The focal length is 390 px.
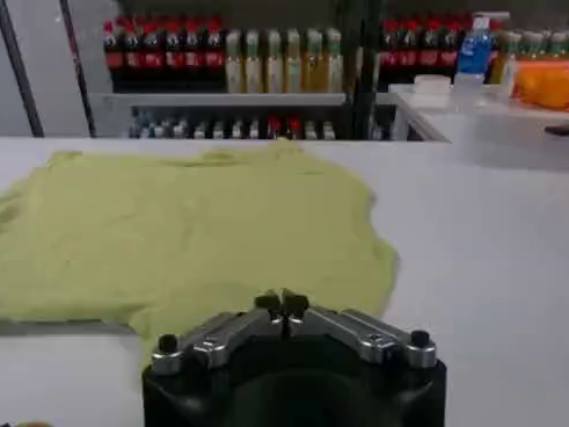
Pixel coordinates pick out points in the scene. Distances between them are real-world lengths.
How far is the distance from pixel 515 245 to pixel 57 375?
462mm

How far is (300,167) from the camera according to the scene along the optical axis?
60.8 centimetres

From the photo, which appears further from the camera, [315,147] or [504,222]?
[315,147]

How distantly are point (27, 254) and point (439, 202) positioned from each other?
1.654 ft

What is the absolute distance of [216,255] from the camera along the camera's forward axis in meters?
0.405

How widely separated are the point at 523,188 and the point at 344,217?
0.294 metres

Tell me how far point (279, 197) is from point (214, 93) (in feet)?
3.248

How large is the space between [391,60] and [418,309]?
1.228m

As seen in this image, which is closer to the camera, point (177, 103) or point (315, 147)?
point (315, 147)

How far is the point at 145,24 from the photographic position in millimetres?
1365

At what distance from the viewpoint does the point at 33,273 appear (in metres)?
0.371

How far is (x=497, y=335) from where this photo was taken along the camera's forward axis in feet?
1.034

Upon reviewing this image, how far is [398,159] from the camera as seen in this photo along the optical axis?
665 millimetres

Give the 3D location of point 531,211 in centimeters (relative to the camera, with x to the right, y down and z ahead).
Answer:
(32.0, -0.2, 50.4)

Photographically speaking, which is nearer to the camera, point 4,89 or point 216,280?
point 216,280

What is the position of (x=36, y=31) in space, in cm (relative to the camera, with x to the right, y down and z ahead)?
(-120.0, -87.6, 181.5)

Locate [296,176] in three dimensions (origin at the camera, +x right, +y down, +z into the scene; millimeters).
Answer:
(17, -55, 581)

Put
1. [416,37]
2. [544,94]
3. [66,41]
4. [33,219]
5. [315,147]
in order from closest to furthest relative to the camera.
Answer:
[33,219] → [315,147] → [544,94] → [416,37] → [66,41]

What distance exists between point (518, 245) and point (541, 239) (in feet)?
0.122

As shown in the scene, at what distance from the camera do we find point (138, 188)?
0.538 metres

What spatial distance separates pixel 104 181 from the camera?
21.98 inches

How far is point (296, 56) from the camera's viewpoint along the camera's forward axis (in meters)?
1.350

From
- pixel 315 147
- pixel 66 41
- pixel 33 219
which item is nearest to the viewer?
pixel 33 219
